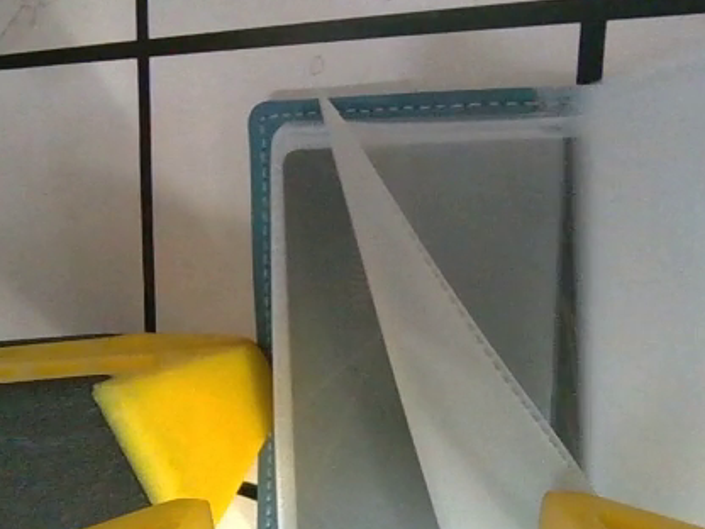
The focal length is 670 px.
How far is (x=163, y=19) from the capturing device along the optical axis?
15.0cm

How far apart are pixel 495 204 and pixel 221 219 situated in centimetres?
6.6

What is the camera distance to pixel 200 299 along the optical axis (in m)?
0.154

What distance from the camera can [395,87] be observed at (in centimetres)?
12.4

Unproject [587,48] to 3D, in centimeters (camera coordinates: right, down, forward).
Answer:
(3.7, -3.4, 10.6)

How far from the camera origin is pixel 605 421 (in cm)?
9.7

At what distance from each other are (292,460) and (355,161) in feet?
0.193

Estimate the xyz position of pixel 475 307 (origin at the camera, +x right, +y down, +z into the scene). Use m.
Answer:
(0.020, 0.007, 0.109)

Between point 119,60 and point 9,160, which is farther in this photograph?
point 9,160

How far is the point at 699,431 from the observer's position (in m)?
0.093

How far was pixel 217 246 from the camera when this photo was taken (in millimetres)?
150

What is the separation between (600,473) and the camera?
0.099m

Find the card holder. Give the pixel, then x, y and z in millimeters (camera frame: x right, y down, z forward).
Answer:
[263,297], at (-19, 7, 142)

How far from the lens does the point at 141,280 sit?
0.164 m

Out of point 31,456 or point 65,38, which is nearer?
point 31,456

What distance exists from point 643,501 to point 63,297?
0.488ft

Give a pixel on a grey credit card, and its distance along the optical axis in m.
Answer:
(343, 365), 0.121 m

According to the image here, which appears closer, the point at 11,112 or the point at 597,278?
the point at 597,278

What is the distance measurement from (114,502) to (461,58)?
9.5 cm
